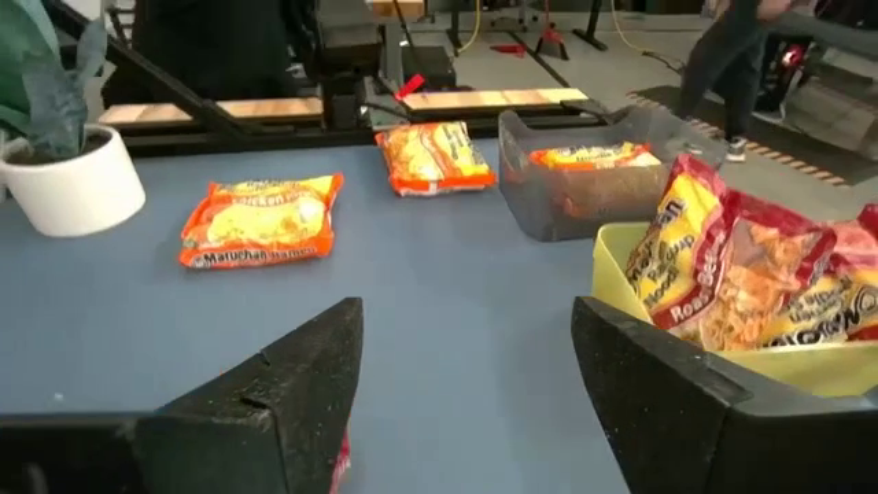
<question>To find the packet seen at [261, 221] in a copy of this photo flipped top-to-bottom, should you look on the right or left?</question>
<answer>left</answer>
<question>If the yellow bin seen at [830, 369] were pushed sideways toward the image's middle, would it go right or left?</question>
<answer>left</answer>
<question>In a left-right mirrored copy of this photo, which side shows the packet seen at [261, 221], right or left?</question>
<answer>right</answer>
